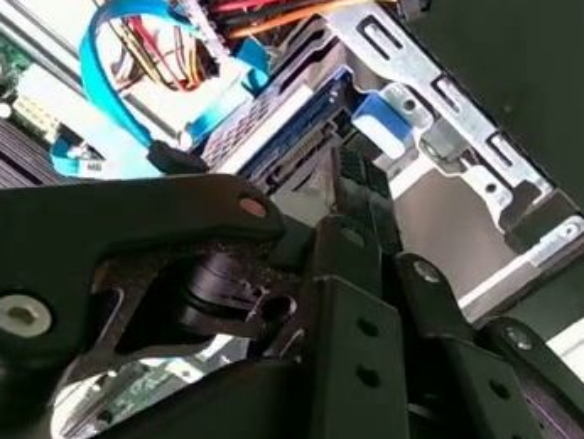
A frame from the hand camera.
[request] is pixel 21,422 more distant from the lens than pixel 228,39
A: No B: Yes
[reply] A
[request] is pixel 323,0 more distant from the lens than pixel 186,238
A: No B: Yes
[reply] B
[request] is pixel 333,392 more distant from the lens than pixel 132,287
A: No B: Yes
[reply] A
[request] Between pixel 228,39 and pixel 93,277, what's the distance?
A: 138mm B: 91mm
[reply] B
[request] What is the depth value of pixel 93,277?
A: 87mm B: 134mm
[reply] A
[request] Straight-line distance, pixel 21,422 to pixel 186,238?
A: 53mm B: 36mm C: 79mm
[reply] B
